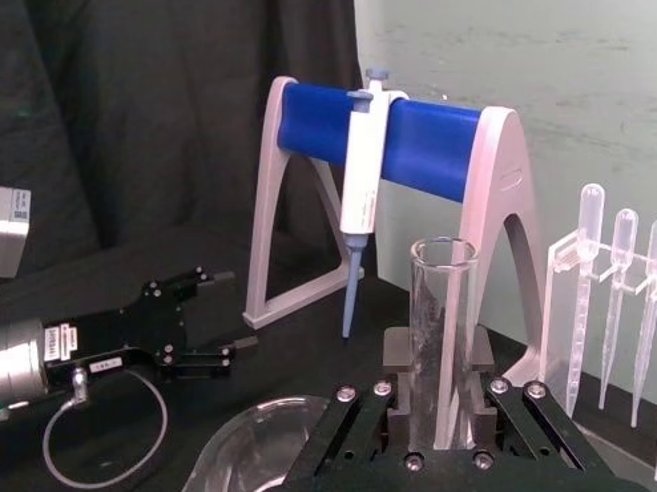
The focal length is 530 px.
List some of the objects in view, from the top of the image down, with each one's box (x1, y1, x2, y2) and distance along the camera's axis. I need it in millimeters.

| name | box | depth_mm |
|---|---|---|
| white micropipette | [565, 184, 605, 416] | 342 |
| white micropipette | [598, 209, 638, 410] | 337 |
| clear glass beaker | [410, 237, 479, 452] | 119 |

